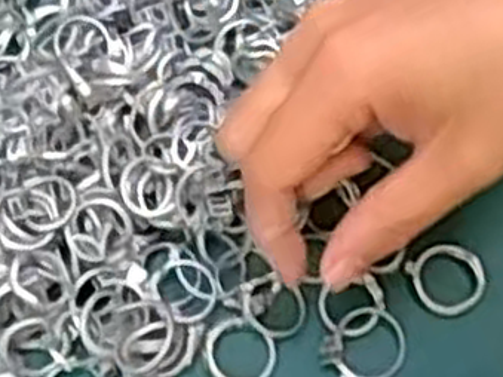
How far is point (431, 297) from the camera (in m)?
0.343
